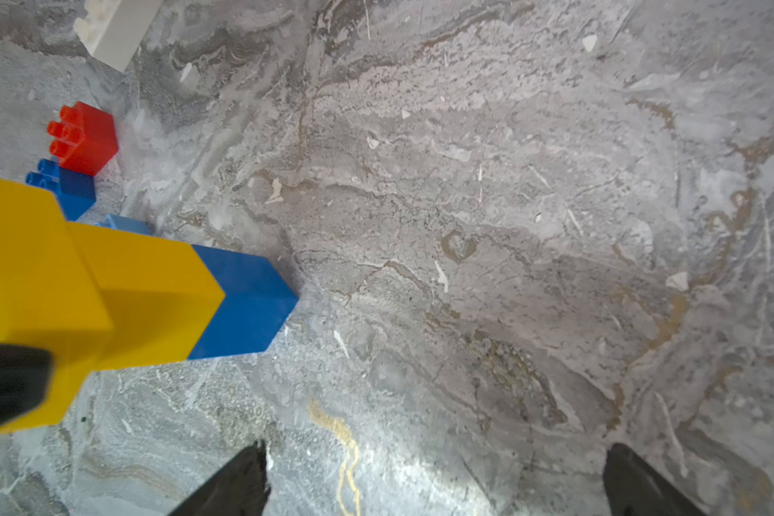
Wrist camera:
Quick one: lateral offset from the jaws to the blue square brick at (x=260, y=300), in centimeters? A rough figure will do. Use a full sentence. With respect to the gripper tips, the lateral displacement of the blue square brick at (x=260, y=300) is 8 cm to the left.
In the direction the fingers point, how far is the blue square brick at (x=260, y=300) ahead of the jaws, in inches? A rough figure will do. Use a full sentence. The approach-axis offset between the TCP and the blue square brick at (x=260, y=300) is 3 in.
